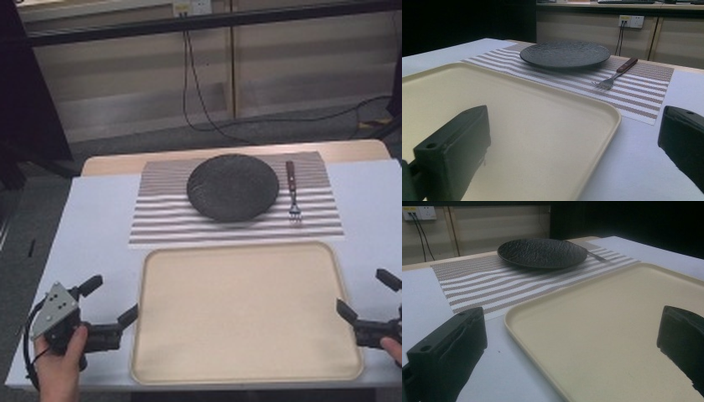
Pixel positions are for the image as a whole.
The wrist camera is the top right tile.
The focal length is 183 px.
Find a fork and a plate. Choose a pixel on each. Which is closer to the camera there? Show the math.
Fork: at (613, 76), depth ≈ 34.6 cm
Plate: at (566, 53), depth ≈ 46.3 cm
Depths: 34.6 < 46.3
Closer: fork
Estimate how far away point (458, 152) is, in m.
0.07
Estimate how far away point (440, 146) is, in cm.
5.9
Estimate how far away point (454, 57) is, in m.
0.48
